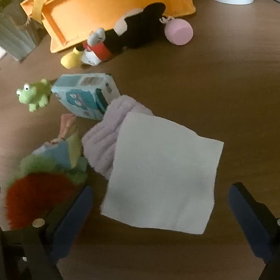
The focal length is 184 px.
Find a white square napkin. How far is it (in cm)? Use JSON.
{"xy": [164, 177], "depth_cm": 11.3}
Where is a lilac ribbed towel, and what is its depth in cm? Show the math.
Location: (109, 136)
Endpoints: (90, 166), (135, 100)
Apparent size = sqrt((135 - 90)^2 + (166 - 100)^2) = 80 px
Real size ≈ 5.5 cm
Depth = focal length * real size / apparent size = 184 * 5.5 / 80 = 12.7 cm
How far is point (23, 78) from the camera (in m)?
0.312
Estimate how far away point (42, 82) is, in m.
0.237
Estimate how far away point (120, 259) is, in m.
0.128
